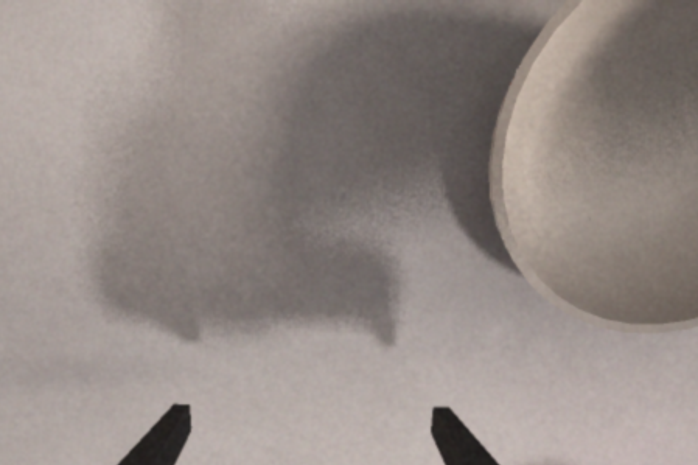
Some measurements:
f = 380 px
TCP to the spot at [507, 62] along tool axis:
1.6 inches
the bowl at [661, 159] alignment move from the gripper axis:
right: 4.8 inches, up: 3.0 inches
Up or down in image to aim the gripper at the spot at [195, 173]:
up
the spot at [507, 62] left-right offset from the gripper axis:
right: 2.6 inches
the spot at [454, 94] horizontal side vs hand:
right
required lateral move for the spot at [195, 173]:
left
the spot at [195, 173] along-axis offset from fingertips:
1.6 inches
